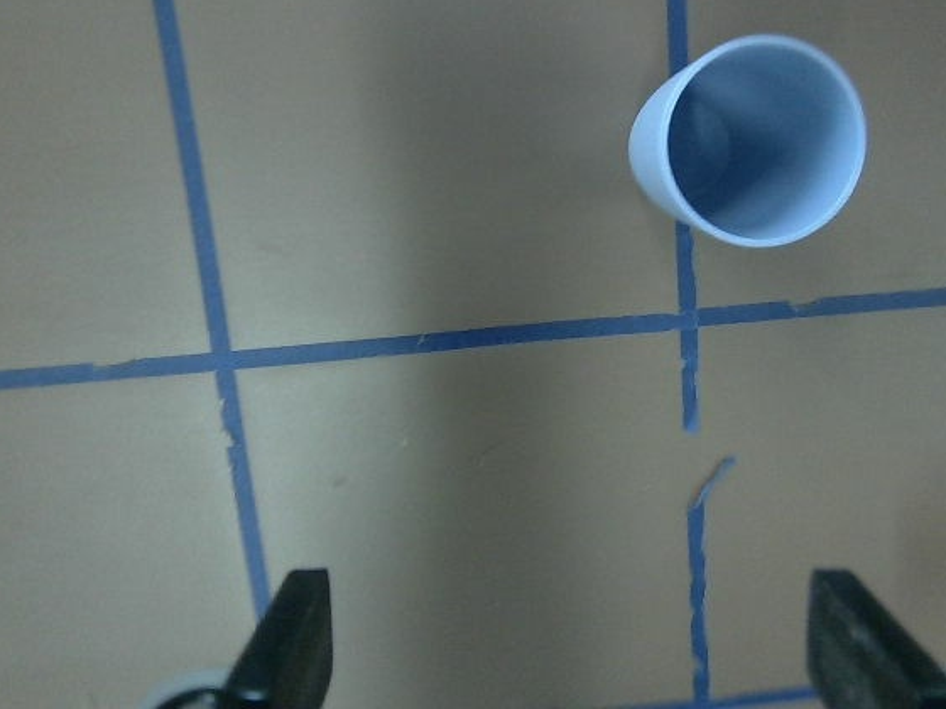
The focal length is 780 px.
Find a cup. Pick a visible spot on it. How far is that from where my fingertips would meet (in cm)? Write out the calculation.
Where the fingertips would meet: pixel (563, 587), depth ≈ 16.0 cm
Cup: pixel (747, 144), depth ≈ 38.1 cm
Ahead = object depth - fingertip depth = 38.1 - 16.0 = 22.1 cm
Right of the fingertips ≈ 10.6 cm
Down from the fingertips ≈ -13.7 cm
Distance = √(ahead² + right² + down²) = √(22.1² + 10.6² + (-13.7)²) = 28.1 cm
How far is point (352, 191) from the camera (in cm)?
38.7
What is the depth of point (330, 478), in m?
0.415
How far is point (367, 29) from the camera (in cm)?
37.3
